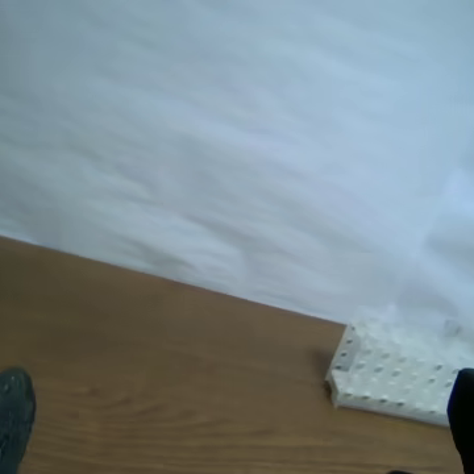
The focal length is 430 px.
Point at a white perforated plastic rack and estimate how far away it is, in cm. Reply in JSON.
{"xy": [400, 360], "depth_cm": 47.5}
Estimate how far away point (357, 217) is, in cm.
62.7
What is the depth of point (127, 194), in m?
0.620
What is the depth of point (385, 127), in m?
0.581
